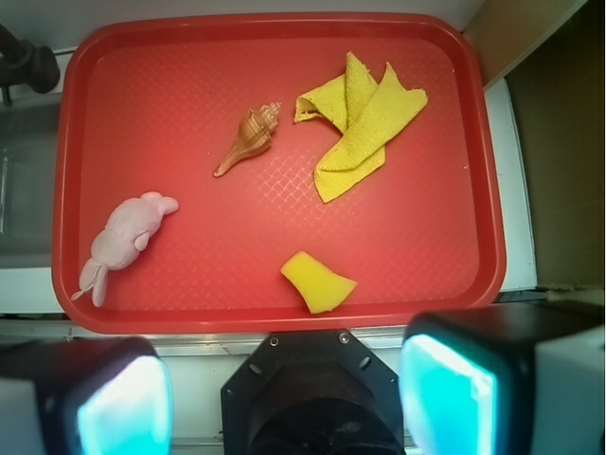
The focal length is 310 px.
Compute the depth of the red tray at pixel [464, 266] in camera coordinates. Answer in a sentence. The red tray at pixel [464, 266] is at a depth of 311 millimeters.
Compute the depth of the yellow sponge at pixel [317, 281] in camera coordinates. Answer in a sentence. The yellow sponge at pixel [317, 281] is at a depth of 269 millimeters.
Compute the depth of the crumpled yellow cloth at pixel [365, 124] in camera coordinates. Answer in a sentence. The crumpled yellow cloth at pixel [365, 124] is at a depth of 303 millimeters.
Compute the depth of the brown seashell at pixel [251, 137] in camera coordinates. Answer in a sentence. The brown seashell at pixel [251, 137] is at a depth of 291 millimeters.
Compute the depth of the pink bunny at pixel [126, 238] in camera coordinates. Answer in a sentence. The pink bunny at pixel [126, 238] is at a depth of 260 millimeters.
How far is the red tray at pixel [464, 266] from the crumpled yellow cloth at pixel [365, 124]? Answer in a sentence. Between the red tray at pixel [464, 266] and the crumpled yellow cloth at pixel [365, 124], the distance is 175 millimeters.
